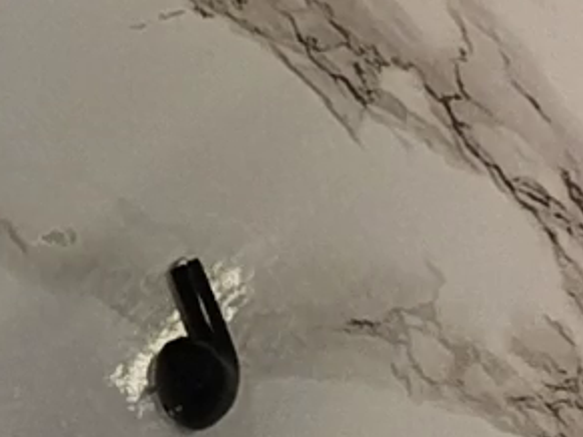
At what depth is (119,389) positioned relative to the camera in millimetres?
121

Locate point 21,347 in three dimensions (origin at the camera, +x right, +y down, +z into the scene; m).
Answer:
(-0.049, 0.024, 0.118)

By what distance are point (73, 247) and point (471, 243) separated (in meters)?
0.085

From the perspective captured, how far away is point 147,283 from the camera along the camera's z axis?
0.420ft

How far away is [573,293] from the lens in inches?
6.13

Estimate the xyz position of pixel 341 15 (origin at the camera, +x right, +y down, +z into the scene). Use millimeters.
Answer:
(13, -48, 160)

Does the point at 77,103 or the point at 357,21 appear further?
the point at 357,21

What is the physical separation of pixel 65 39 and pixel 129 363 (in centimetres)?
7.0

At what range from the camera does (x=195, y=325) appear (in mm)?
127

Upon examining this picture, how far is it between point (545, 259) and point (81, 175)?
4.17 inches

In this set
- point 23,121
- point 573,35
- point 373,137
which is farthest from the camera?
point 573,35

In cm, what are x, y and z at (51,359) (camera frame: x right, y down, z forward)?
(-4.3, 2.6, 11.9)

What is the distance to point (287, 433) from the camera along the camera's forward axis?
0.127 m

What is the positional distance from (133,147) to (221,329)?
0.133ft

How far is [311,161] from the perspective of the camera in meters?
0.146

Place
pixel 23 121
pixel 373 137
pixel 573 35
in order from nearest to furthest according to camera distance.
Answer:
pixel 23 121 → pixel 373 137 → pixel 573 35

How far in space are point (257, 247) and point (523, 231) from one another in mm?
65

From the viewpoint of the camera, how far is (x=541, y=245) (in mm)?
157

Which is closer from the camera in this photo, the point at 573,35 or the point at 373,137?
the point at 373,137

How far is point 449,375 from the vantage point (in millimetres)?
141

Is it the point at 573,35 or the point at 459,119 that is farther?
the point at 573,35

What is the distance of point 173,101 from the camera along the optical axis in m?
0.141

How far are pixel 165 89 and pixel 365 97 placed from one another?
45 mm
